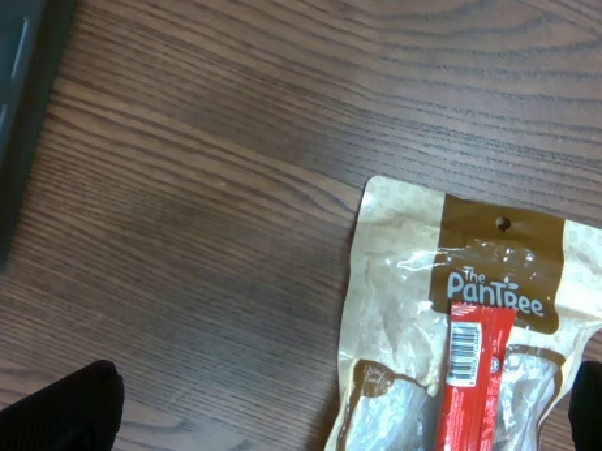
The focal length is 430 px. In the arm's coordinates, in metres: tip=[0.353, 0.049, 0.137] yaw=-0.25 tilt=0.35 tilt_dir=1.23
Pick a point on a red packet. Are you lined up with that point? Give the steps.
Red packet: at (478, 323)
Spot straight below the gripper: (329, 267)
Gap right in the image ≈ 0.075 m
Gap up in the image ≈ -0.023 m
Image right, in the arm's axes = (cos(yaw), sin(yaw)) = (cos(-0.25), sin(-0.25)) = (0.969, -0.247)
Image up, in the arm's axes = (-sin(yaw), cos(yaw)) = (0.247, 0.969)
Move = gap right × image right + gap up × image up = 0.075 × (0.969, -0.247) + (-0.023) × (0.247, 0.969) = (0.067, -0.041) m
Target = tip + move = (0.353, 0.049) + (0.067, -0.041) = (0.420, 0.008) m
Length of the move = √(0.067² + (-0.041)²) = 0.079 m
Lined up (within 0.02 m)? 0.079 ≥ 0.02, so no
